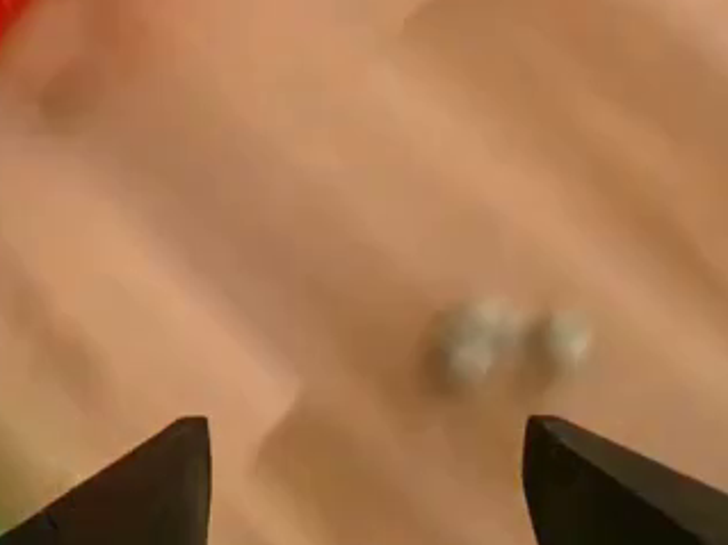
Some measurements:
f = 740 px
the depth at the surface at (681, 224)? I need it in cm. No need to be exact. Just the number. 23
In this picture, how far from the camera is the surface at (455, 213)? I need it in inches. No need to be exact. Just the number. 9
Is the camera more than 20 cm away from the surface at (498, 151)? Yes
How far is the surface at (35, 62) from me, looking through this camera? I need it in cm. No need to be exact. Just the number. 27
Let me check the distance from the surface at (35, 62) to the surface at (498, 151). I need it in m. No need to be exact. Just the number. 0.17
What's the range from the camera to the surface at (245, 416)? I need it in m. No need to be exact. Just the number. 0.25
